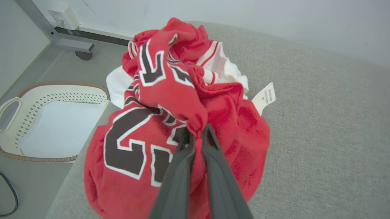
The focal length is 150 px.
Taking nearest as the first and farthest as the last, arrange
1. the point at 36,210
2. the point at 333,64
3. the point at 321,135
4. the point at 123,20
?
the point at 321,135 → the point at 333,64 → the point at 36,210 → the point at 123,20

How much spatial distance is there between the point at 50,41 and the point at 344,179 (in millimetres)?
951

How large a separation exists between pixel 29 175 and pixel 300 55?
75.8 cm

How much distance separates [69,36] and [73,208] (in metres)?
0.802

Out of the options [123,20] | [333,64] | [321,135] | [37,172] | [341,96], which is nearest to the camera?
[321,135]

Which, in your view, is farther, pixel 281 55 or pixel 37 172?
pixel 37 172

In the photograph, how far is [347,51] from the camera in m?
0.474

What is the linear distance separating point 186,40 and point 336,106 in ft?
0.660

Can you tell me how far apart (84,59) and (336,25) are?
0.935 meters

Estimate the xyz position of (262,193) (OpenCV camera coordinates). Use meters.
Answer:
(0.064, 0.082, 0.137)

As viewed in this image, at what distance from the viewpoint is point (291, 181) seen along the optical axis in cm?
14.1

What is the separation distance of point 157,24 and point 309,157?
62.7cm

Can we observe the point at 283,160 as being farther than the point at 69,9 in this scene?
No

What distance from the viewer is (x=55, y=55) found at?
643mm

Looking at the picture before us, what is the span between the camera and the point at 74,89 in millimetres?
467

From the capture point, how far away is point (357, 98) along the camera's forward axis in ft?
0.629

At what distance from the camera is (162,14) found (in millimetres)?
543

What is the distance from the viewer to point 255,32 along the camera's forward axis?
0.276m

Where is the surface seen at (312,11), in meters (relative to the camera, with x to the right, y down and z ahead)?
(0.339, -0.268, 0.408)

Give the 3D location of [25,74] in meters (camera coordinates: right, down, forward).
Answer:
(-0.643, -0.121, 0.546)

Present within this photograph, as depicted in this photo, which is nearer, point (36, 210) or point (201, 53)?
point (201, 53)

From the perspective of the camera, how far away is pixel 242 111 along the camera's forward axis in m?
0.140

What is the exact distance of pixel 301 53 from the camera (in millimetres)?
241
